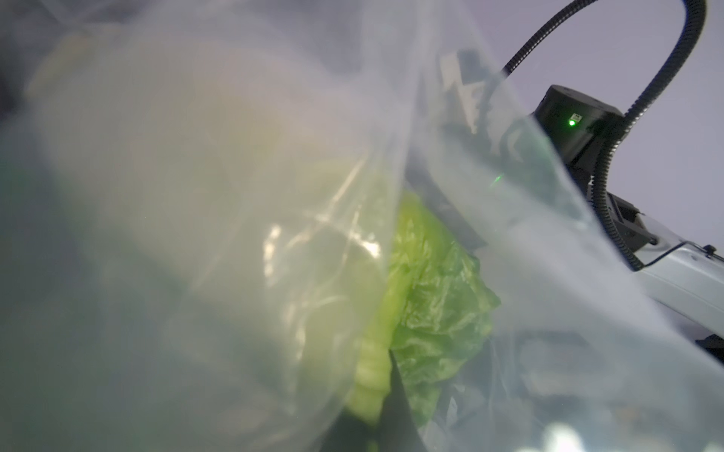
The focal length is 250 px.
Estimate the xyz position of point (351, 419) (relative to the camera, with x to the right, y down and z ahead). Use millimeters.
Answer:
(-4, 47, 65)

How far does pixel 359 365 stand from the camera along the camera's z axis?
84 mm

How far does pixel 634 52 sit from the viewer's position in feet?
1.453

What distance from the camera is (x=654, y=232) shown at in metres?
0.212

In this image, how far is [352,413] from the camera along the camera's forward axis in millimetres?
67

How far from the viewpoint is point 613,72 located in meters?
0.464

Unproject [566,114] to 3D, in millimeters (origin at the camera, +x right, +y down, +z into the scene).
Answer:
(158, -79, 199)

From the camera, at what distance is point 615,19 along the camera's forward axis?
1.434ft

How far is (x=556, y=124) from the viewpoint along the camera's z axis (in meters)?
0.204

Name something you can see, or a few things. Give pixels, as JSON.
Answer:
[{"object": "bag", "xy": [195, 195]}, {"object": "cabbage", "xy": [430, 306]}]

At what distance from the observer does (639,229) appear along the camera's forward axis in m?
0.211

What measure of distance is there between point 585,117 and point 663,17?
45.4cm
